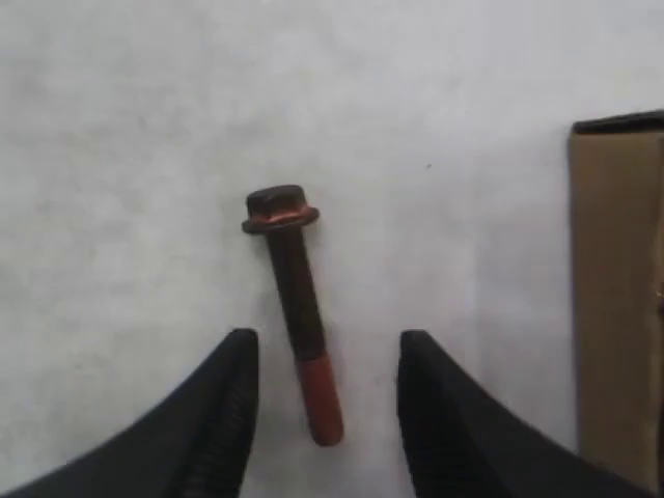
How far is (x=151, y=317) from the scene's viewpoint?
14.4 cm

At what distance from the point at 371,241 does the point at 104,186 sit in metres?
0.07

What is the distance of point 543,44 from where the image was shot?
14.6 cm

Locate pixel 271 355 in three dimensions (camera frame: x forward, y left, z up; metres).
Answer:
(0.149, 0.018, -0.037)

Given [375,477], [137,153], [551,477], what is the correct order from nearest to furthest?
[551,477]
[137,153]
[375,477]

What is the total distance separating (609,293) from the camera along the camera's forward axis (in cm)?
13.2

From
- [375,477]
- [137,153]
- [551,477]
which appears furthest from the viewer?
[375,477]

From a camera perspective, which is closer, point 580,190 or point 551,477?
point 551,477

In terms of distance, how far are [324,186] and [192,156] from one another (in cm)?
3.7

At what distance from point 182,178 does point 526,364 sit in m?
0.12

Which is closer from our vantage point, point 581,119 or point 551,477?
point 551,477

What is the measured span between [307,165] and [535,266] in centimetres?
7.5

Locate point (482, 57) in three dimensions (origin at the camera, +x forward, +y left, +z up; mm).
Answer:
(145, -42, 48)

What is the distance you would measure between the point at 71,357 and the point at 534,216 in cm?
13.9

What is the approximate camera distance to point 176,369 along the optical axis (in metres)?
0.15

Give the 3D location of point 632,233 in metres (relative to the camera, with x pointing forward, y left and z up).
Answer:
(0.120, -0.070, -0.002)

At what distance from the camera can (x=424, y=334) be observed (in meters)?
0.11

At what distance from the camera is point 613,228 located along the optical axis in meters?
0.13

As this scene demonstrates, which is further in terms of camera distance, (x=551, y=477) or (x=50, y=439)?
(x=50, y=439)

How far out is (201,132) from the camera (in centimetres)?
13.9

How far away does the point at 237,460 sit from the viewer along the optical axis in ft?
0.30

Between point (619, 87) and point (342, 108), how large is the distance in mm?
81

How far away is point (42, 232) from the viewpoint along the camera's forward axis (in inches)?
5.44
